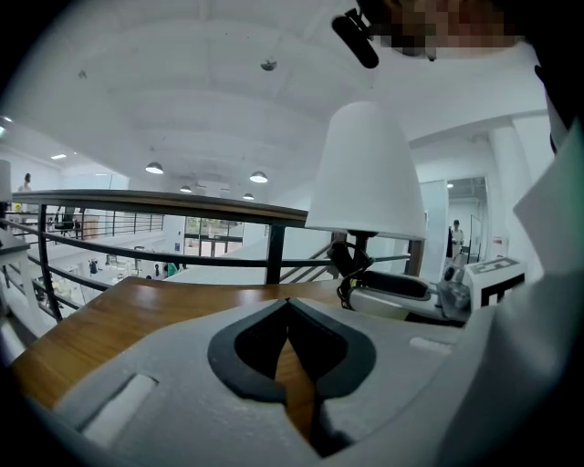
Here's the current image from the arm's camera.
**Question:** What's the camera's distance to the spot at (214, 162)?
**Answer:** 16.3 feet

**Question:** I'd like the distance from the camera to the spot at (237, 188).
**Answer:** 21.1 feet

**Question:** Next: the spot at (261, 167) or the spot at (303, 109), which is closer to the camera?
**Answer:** the spot at (303, 109)

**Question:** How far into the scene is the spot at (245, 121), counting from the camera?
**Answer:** 9.9 feet

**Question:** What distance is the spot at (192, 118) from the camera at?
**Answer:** 8.5 feet

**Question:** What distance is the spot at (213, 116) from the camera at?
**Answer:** 8.8 feet

